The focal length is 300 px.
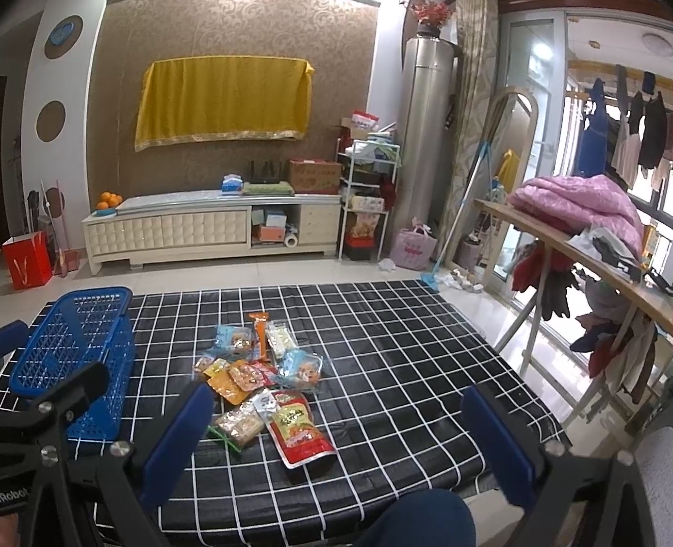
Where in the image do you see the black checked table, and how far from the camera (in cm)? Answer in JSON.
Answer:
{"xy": [409, 348], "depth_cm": 60.0}

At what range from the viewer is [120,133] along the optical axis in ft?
4.92

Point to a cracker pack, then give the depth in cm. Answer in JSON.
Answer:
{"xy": [239, 423], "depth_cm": 37.3}

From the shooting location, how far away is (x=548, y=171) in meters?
1.46

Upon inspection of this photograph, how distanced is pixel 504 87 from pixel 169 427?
2.50 metres

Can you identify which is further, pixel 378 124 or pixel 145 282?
pixel 378 124

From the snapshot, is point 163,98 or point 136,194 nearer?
point 163,98

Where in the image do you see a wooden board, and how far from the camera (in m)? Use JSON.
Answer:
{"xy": [579, 251], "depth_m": 0.475}

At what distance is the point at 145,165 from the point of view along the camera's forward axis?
1670mm

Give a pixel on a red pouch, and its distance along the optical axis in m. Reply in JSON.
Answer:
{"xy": [300, 428], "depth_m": 0.372}

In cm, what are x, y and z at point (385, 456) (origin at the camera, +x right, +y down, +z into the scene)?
(7.1, 25.9, 36.2)

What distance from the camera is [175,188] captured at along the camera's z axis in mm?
1825

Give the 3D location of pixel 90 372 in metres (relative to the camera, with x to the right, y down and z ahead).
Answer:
(-0.116, 0.044, 0.098)

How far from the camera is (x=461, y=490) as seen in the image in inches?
12.88

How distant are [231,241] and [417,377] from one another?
158.6 cm

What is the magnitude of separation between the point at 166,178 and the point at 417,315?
1.91 meters

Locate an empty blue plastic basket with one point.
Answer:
[79, 343]

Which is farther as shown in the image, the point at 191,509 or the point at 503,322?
the point at 503,322

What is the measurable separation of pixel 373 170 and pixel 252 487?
1.90 m

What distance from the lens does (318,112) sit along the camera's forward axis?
1931mm

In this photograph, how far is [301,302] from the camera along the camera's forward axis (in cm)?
72.0

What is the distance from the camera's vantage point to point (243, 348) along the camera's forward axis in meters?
0.49
